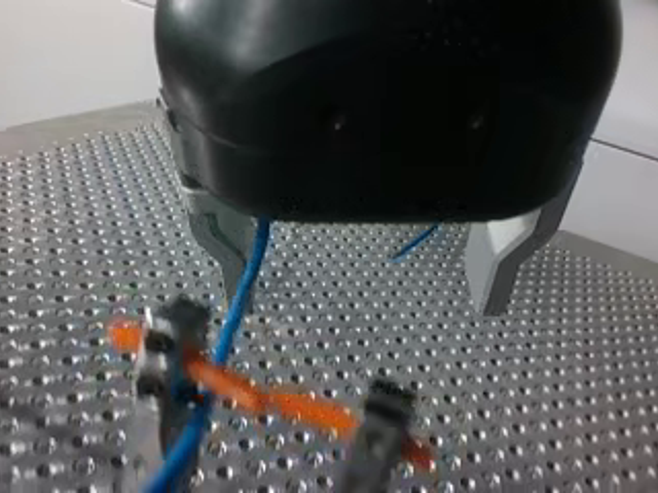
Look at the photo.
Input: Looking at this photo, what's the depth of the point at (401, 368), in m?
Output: Somewhere near 0.375 metres.
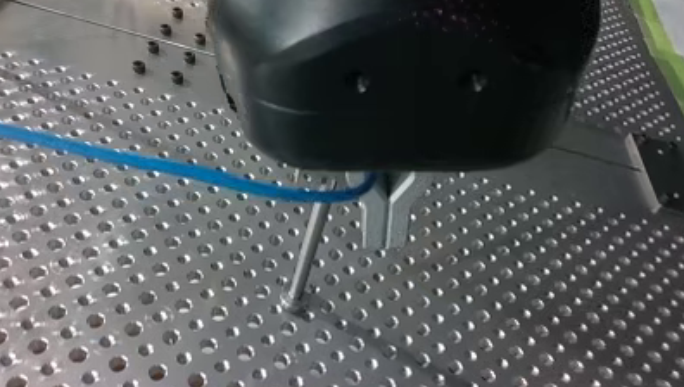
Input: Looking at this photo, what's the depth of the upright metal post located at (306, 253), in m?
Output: Somewhere near 0.275 metres.
